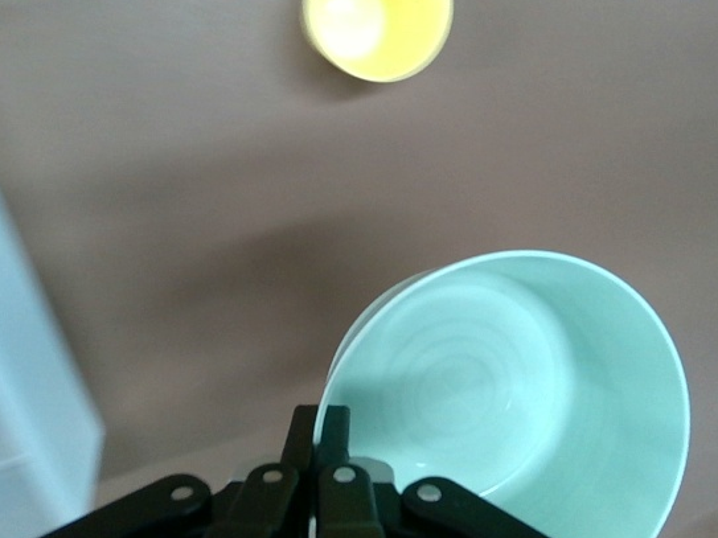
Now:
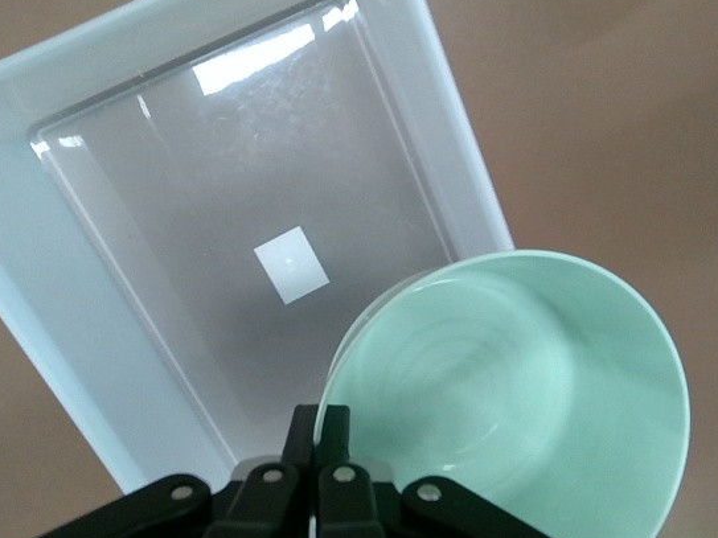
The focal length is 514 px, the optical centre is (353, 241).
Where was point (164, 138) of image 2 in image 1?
out of view
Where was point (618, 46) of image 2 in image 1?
[241, 145]
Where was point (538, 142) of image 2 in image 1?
[149, 222]
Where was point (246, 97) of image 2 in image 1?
out of view
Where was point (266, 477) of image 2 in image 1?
on the gripper
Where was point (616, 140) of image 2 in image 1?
[235, 234]
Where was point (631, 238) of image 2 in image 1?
[248, 327]
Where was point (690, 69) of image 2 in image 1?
[317, 179]
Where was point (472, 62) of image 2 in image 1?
[74, 132]
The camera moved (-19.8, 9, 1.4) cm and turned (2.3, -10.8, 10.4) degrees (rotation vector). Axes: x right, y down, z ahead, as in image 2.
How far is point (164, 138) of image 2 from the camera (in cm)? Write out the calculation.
Same point in image 1: out of view, so can't triangulate
Depth by eye ≈ 32.3 cm
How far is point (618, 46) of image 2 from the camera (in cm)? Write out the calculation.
Same point in image 1: (241, 145)
Lens distortion: small
Without the rotation = (241, 145) rotated by (-2.3, 10.8, -10.4) degrees = (326, 181)
Shift in x = 326 − 618 = -292 px
Pixels from centre = 326 − 353 = -27 px
Depth = (focal length × move right − pixels from centre × move ahead) / shift = (514 × (-19.8) − (-27) × 1.4) / (-292) = (-10177.2 − (-37.8)) / (-292) = -10139.4 / (-292) = 34.7 cm
